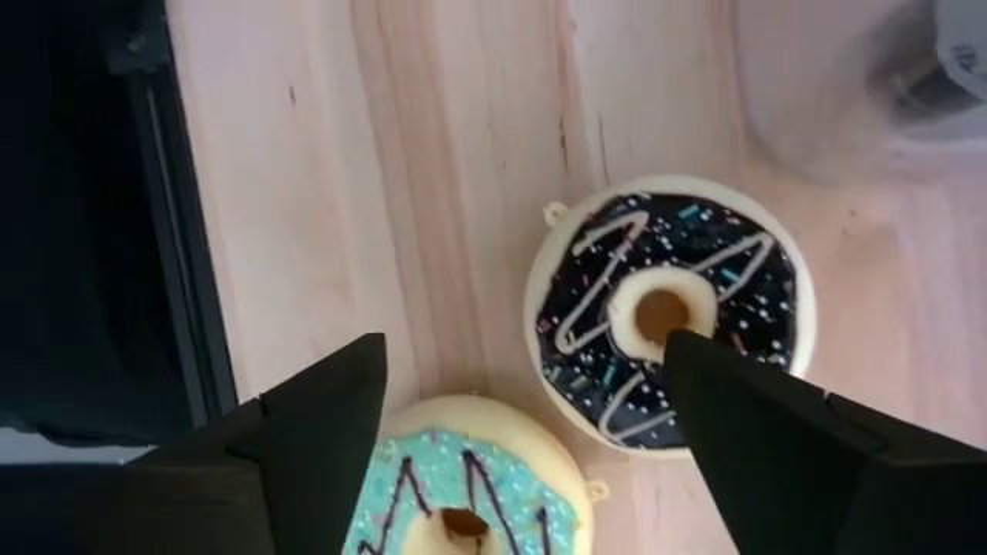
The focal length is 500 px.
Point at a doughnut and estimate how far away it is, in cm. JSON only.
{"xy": [670, 256], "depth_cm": 13.5}
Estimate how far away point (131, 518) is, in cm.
3.9
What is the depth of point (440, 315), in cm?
17.4
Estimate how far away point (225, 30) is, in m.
0.176
